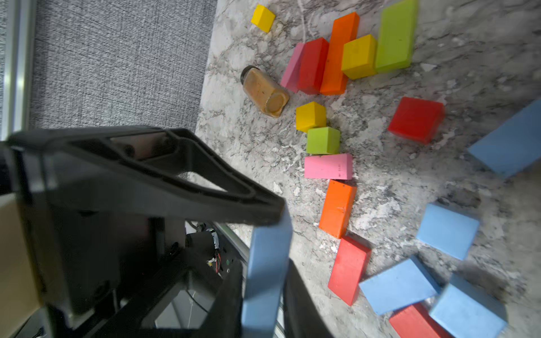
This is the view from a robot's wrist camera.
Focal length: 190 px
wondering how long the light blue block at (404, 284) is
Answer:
6.1 cm
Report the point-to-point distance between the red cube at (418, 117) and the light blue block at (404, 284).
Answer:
14.0 cm
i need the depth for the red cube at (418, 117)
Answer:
16.3 cm
